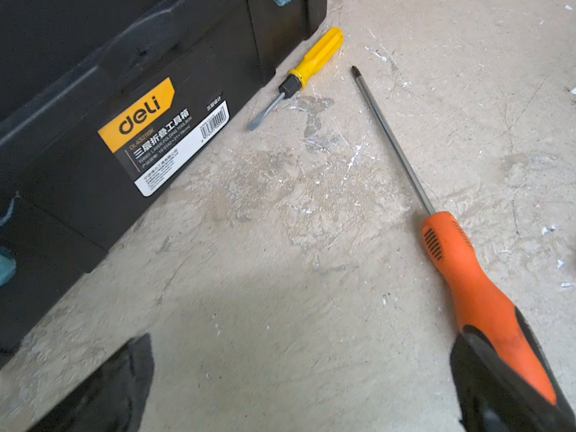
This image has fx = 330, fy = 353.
If I put my fingers on the left side of the small yellow screwdriver seen at (327, 46), from the camera's view, are they between the small yellow screwdriver seen at (327, 46) and the orange-handled screwdriver seen at (487, 310)? no
To get the small yellow screwdriver seen at (327, 46) sharp after focusing on the orange-handled screwdriver seen at (487, 310), would the focus have to move closer in? no
Scanning the photo from top to bottom, do you reach the small yellow screwdriver seen at (327, 46) before the orange-handled screwdriver seen at (487, 310)? yes
If this photo were rotated 180 degrees, which side would the orange-handled screwdriver seen at (487, 310) be on, left or right? left
Sorting items by how far they are from the camera, closest first, does the orange-handled screwdriver seen at (487, 310) come after the small yellow screwdriver seen at (327, 46)? no
